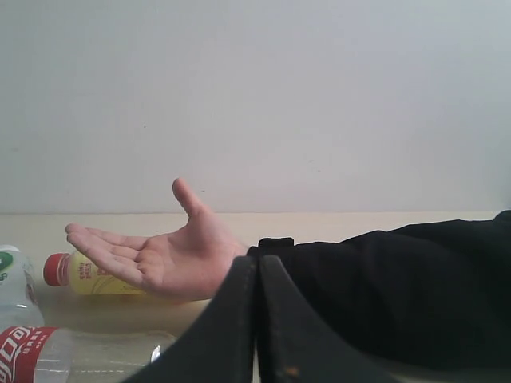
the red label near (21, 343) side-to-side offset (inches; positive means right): -7.9
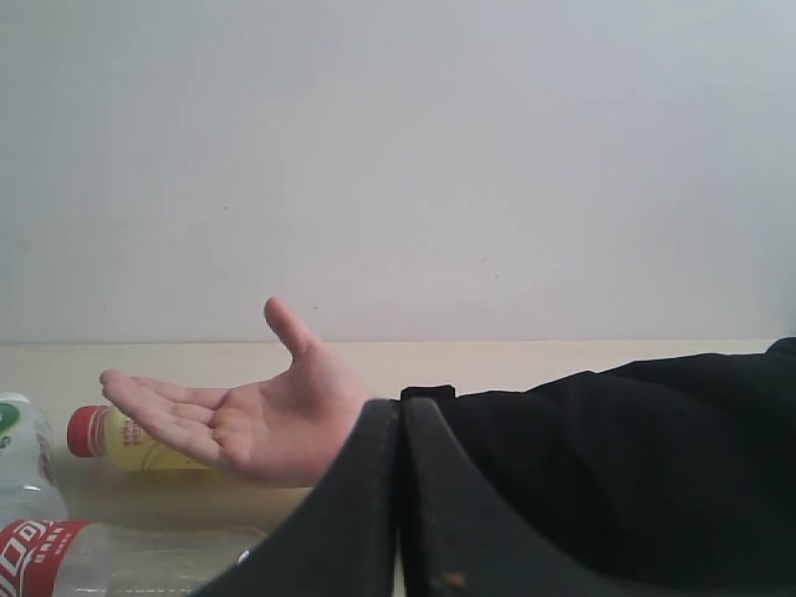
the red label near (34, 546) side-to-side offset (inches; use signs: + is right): -7.8
